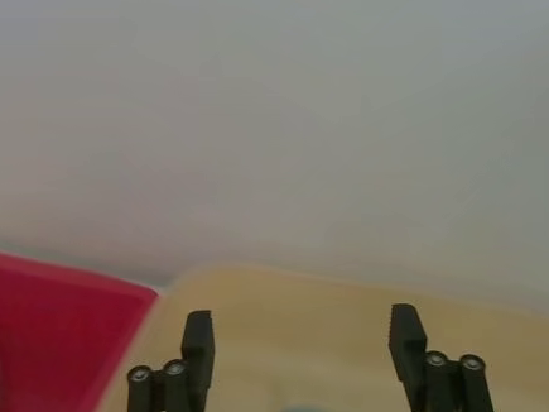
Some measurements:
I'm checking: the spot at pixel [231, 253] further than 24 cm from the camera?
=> Yes.
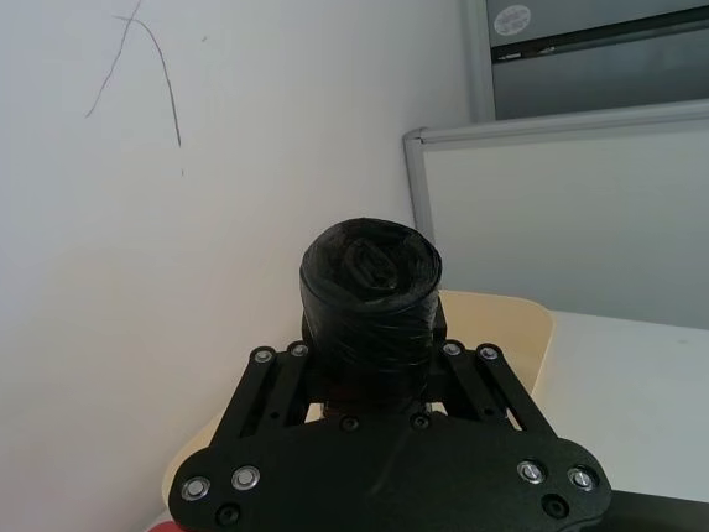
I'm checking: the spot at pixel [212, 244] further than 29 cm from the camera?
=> Yes.
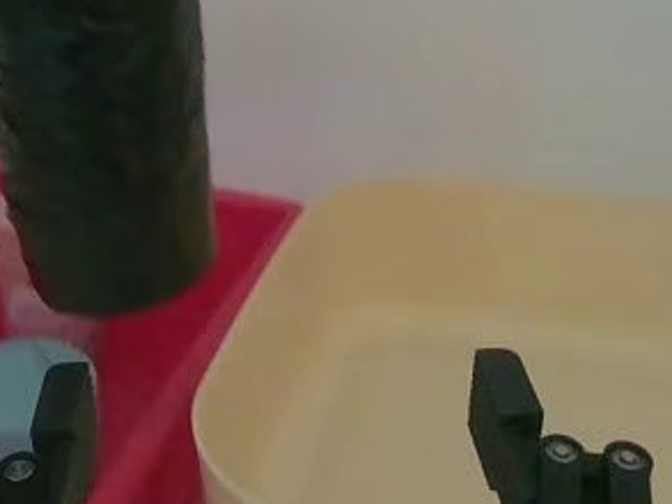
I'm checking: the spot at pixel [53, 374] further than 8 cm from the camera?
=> Yes.
